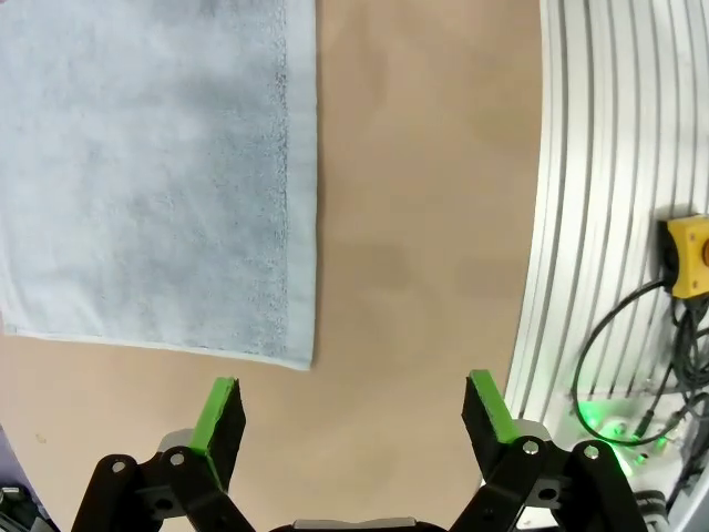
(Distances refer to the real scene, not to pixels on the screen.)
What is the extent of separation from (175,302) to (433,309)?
0.18 meters

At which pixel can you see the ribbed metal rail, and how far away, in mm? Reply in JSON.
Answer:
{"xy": [586, 200], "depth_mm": 356}

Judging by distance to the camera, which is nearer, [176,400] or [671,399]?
[176,400]

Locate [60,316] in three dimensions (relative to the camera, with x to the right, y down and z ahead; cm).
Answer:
(-26.5, 3.9, 29.5)

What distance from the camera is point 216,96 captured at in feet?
0.75

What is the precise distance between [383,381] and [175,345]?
160mm

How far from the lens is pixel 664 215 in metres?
0.35

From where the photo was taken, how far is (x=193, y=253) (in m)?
0.26

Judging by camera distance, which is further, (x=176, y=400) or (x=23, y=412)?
(x=23, y=412)

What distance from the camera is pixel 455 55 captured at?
209 mm

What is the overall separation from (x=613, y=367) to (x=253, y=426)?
0.40m

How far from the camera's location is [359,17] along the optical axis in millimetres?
207

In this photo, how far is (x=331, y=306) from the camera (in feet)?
0.86

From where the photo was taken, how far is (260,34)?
0.706 feet

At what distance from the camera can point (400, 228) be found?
243 mm

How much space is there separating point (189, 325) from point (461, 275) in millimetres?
195

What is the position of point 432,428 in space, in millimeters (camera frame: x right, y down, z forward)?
(60, 117, 284)

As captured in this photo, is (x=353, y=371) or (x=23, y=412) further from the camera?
(x=23, y=412)
